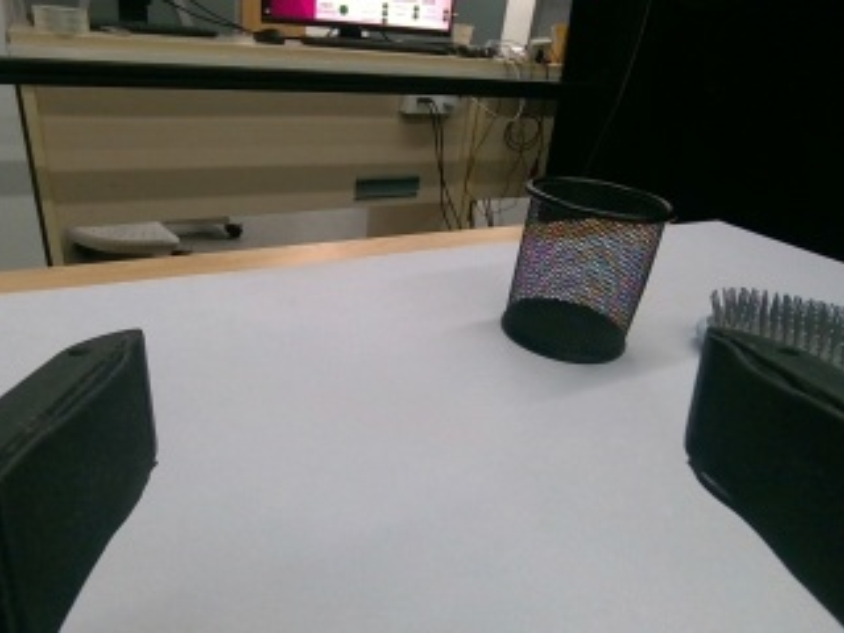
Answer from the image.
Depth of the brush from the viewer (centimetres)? The brush sits about 37.0 cm away.
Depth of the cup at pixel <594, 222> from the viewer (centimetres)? The cup at pixel <594, 222> sits about 32.1 cm away.
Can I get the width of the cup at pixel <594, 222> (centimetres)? roughly 7.7 cm
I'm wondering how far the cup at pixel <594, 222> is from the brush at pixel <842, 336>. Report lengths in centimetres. I'd say 20.1 cm.
